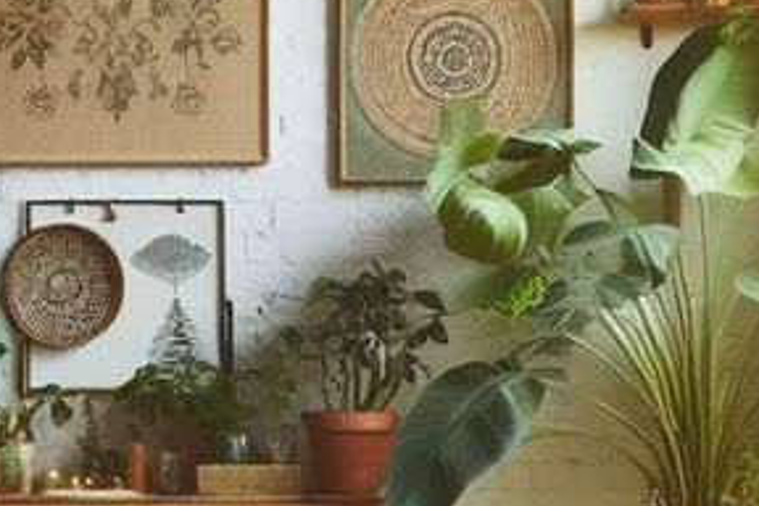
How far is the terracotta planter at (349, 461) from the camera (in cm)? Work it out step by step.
Edges: (301, 424), (399, 424)
True span ≈ 28.2 cm
Apparent span = 399 − 301 = 98 px
Focal length ≈ 2140 px
Depth = focal length × true span ÷ apparent span = 2140 × 28.2 ÷ 98 = 615.8 cm
